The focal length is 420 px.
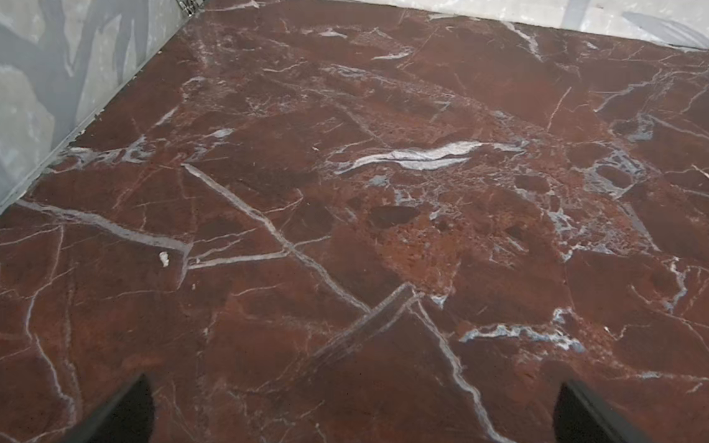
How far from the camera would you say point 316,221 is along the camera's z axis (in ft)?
0.763

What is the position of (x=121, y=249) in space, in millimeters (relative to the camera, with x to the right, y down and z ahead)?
(-120, 12, 218)

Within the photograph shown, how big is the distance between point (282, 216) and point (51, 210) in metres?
0.127

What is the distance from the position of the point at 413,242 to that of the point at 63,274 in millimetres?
176

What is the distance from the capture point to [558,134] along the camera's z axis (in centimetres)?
28.2

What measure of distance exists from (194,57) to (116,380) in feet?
0.756

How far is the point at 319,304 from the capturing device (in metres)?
0.205

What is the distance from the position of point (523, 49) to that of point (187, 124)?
0.276 m

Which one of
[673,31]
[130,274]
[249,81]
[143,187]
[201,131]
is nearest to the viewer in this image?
[130,274]

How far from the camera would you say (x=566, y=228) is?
9.29 inches

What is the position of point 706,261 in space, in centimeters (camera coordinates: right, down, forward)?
(18.7, 1.8, 22.7)

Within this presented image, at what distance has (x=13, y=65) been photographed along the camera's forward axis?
27.6cm

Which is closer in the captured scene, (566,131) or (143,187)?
(143,187)

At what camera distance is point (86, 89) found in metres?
0.342

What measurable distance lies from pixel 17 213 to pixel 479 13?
0.409 m

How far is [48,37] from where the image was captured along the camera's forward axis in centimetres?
29.4

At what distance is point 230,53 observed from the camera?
0.324 metres

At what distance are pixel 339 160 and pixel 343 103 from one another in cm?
5.5

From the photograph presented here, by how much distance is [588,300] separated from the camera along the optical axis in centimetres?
21.1

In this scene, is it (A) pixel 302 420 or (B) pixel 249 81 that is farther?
(B) pixel 249 81

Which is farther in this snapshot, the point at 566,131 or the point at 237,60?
the point at 237,60

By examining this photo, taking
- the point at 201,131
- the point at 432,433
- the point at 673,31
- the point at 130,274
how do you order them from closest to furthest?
1. the point at 432,433
2. the point at 130,274
3. the point at 201,131
4. the point at 673,31

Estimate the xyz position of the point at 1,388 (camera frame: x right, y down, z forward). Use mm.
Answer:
(-144, 62, 178)
